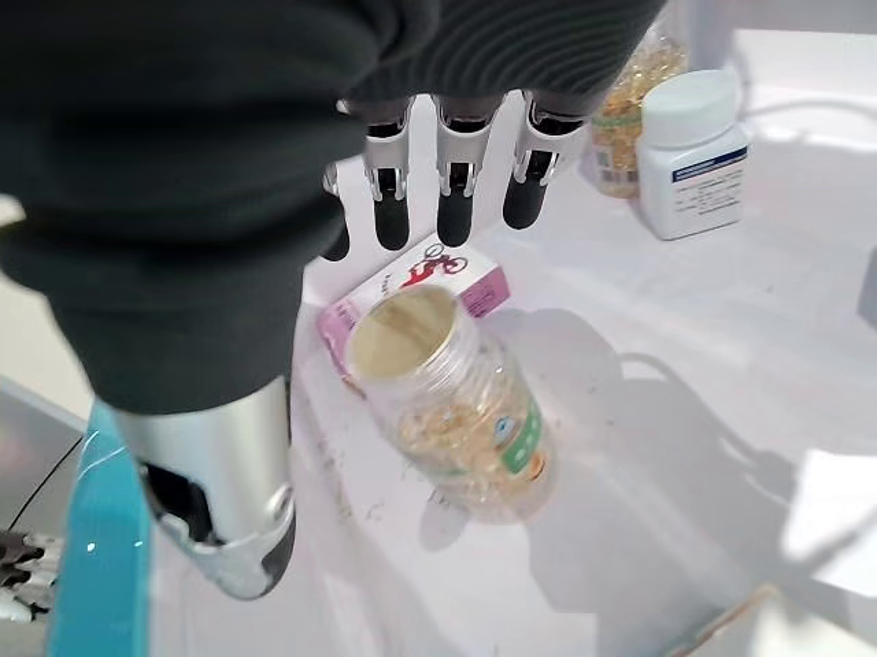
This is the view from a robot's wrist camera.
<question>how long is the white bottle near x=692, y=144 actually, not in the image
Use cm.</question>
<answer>About 8 cm, I think.</answer>
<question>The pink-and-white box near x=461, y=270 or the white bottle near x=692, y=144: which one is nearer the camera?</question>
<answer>It's the white bottle.</answer>
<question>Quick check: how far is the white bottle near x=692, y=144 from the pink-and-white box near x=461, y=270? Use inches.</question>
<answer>Close to 5 in.</answer>
